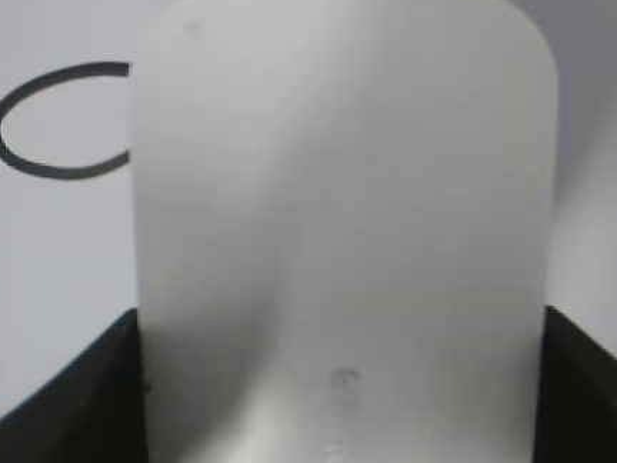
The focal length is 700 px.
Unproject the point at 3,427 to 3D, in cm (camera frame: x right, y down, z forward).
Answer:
(-3.5, 2.3, 8.5)

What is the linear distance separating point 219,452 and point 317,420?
0.017 m

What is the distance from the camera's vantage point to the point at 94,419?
0.089 m

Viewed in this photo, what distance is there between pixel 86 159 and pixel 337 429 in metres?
0.104

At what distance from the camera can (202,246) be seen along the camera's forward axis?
110 millimetres

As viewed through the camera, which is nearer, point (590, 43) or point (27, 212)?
point (590, 43)

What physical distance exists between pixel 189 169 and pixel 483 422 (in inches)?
2.42

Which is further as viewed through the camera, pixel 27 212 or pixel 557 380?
pixel 27 212

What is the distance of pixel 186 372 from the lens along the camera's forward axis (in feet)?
0.373

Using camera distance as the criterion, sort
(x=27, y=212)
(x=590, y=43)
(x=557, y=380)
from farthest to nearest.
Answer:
(x=27, y=212)
(x=590, y=43)
(x=557, y=380)

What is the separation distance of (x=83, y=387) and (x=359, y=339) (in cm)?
4.1

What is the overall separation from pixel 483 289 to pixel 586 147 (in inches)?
2.94

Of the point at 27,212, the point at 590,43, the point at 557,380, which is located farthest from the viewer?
the point at 27,212

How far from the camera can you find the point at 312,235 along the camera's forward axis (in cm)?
10.9

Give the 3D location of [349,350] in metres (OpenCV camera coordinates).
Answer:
(0.006, 0.019, 0.112)

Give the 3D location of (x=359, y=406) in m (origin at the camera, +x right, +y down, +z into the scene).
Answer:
(0.008, 0.028, 0.113)

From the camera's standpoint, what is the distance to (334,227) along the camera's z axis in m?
0.108

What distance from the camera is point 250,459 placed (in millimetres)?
116

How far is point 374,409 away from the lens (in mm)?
113

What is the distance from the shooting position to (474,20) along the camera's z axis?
10.2cm

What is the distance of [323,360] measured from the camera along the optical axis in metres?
0.112

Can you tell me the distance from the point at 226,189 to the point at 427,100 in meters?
0.034
